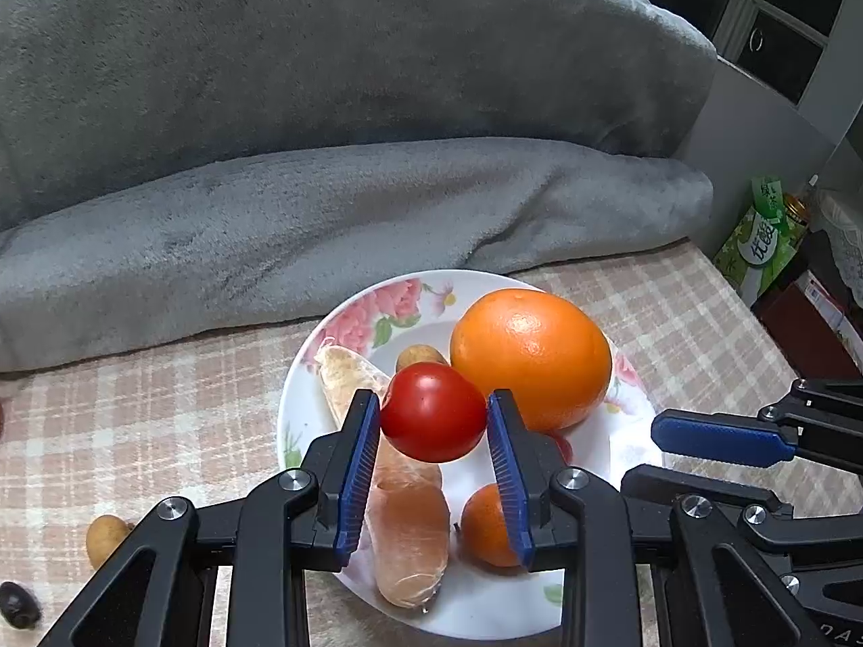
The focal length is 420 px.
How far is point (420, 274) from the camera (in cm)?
21.7
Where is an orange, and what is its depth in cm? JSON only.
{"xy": [529, 344], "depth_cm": 16.5}
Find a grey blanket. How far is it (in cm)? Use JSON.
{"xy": [146, 54], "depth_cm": 13.1}
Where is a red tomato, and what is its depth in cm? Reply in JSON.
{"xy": [432, 411], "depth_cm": 11.4}
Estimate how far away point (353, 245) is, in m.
0.23
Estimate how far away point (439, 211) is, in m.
0.24
